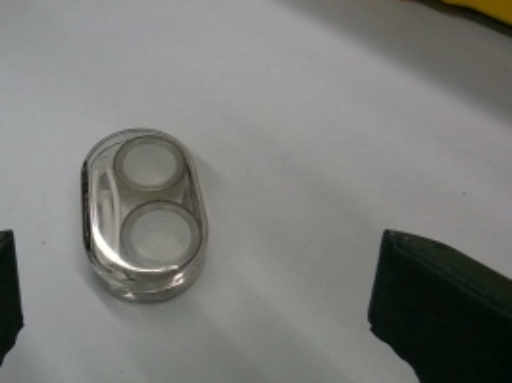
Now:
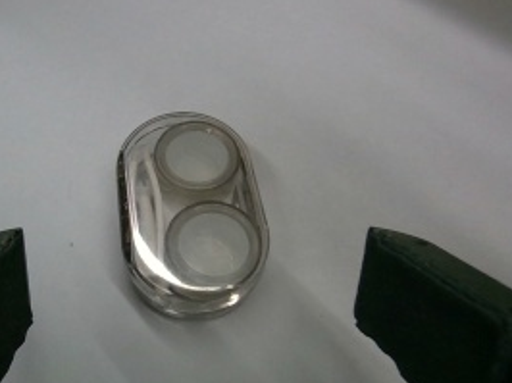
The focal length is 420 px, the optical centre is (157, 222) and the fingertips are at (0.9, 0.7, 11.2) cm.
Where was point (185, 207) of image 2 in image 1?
[138, 205]
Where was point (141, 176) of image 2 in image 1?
[102, 182]
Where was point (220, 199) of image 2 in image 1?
[168, 198]
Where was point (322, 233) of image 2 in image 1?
[259, 228]
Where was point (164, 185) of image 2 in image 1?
[122, 189]
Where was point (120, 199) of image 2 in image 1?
[83, 200]
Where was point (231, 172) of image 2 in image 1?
[179, 176]
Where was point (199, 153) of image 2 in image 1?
[151, 161]
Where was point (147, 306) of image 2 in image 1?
[108, 293]
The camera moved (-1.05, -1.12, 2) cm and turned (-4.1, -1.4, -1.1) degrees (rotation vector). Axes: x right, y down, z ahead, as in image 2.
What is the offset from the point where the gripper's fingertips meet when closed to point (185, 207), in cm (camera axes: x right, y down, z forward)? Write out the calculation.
In image 1: (138, 205)
Lens distortion: small
With the camera's turn undone = (138, 205) rotated by (4.1, 1.4, 1.1) degrees = (149, 175)
Shift in x = 149 - 185 = -36 px
Pixels from centre = 149 - 157 = -8 px
Depth = (focal length * move right - pixels from centre * move ahead) / shift = (420 * (-1.05) - (-8) * 2) / (-36) = (-441 - (-16)) / (-36) = -425 / (-36) = 11.8 cm
Right of the camera = (x - centre x) * depth / focal length = (185 - 157) * 11.8 / 420 = 0.8 cm
Down from the camera = (y - centre y) * depth / focal length = (207 - 222) * 11.8 / 420 = -0.4 cm
From the fingertips = (right, down, depth) - fingertips = (0.8, -0.4, 11.8) - (0.9, 0.7, 11.2) = (-0.1, -1.1, 0.6) cm
Between the fingers? maybe
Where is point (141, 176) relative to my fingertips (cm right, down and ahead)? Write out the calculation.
In image 1: (102, 182)
Lens distortion: small
With the camera's turn undone = (102, 182) rotated by (4.1, 1.4, 1.1) degrees = (113, 151)
Shift in x = 113 - 141 = -28 px
Pixels from centre = 113 - 157 = -44 px
Depth = (focal length * move right - pixels from centre * move ahead) / shift = (420 * (-1.05) - (-44) * 2) / (-28) = (-441 - (-88)) / (-28) = -353 / (-28) = 12.6 cm
Right of the camera = (x - centre x) * depth / focal length = (141 - 157) * 12.6 / 420 = -0.5 cm
Down from the camera = (y - centre y) * depth / focal length = (176 - 222) * 12.6 / 420 = -1.4 cm
From the fingertips = (right, down, depth) - fingertips = (-0.5, -1.4, 12.6) - (0.9, 0.7, 11.2) = (-1.4, -2.1, 1.4) cm
Between the fingers? no
